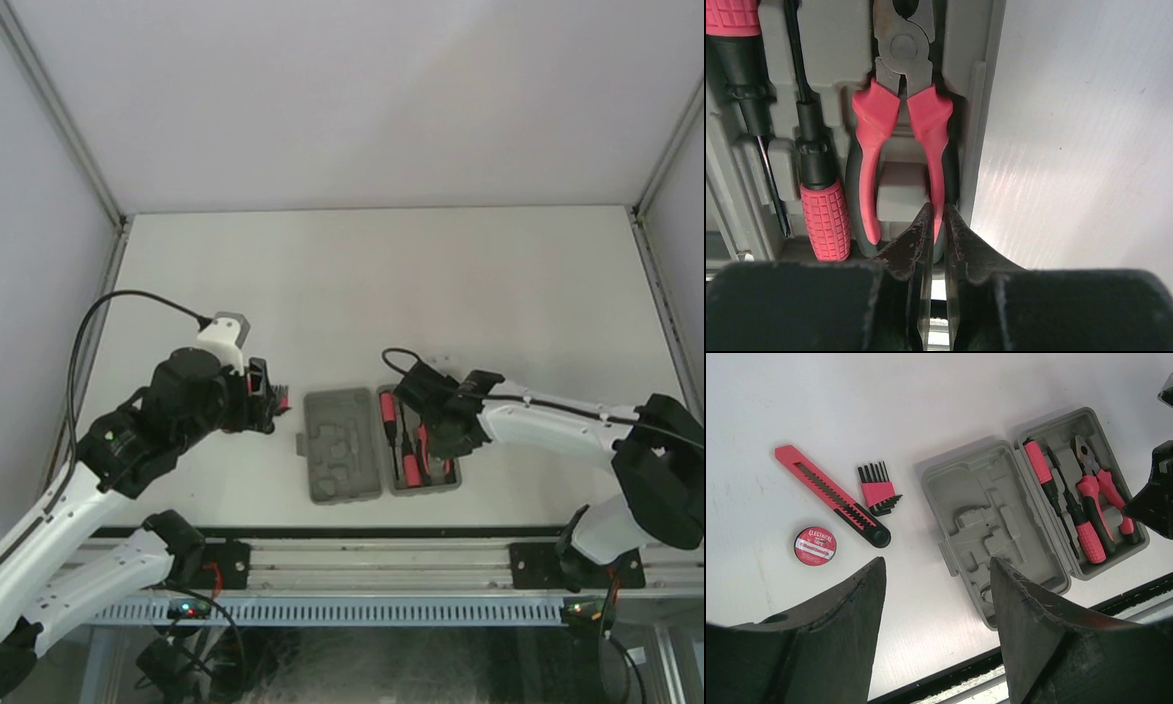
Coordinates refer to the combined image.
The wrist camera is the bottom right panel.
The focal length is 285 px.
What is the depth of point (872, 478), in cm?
33.1
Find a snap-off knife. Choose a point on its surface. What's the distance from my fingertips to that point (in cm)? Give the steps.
Where the fingertips would meet: at (937, 564), depth ≈ 14.9 cm
Snap-off knife: at (830, 495), depth ≈ 31.2 cm
Forward = object depth - fingertip depth = 31.2 - 14.9 = 16.3 cm
Right of the fingertips ≈ -12.0 cm
Down from the fingertips ≈ -5.5 cm
Total distance = sqrt(forward^2 + right^2 + down^2) = sqrt(16.3^2 + (-12.0)^2 + (-5.5)^2) = 21.0 cm
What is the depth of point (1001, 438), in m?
0.368
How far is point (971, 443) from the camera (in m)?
0.360
